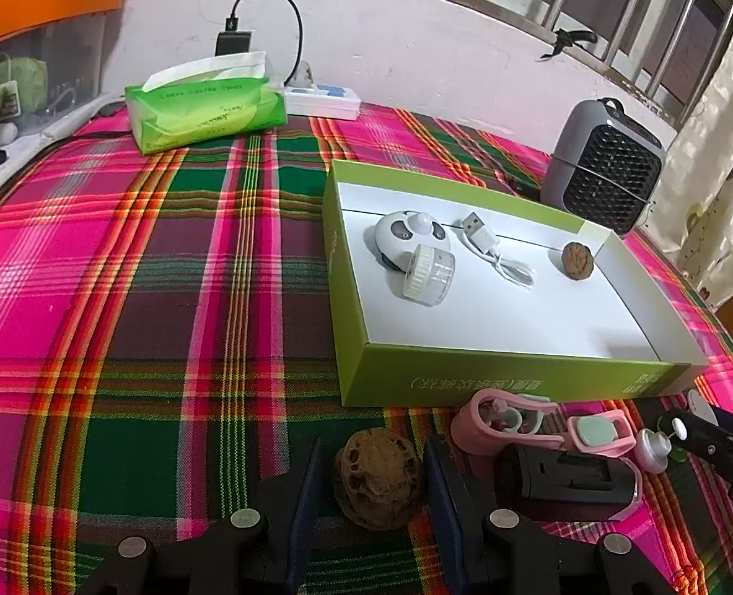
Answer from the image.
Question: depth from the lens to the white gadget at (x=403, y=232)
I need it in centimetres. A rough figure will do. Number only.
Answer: 20

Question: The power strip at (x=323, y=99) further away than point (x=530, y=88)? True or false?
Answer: False

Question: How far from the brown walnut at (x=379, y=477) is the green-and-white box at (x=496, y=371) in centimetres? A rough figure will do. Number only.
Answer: 6

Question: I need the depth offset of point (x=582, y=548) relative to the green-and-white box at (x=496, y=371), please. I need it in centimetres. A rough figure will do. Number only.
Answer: -7

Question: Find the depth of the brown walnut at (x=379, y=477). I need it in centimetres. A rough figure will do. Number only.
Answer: 10

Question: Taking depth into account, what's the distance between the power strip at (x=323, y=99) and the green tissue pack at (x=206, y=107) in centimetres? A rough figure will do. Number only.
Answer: 15

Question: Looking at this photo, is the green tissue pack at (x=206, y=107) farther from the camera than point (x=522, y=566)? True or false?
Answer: True

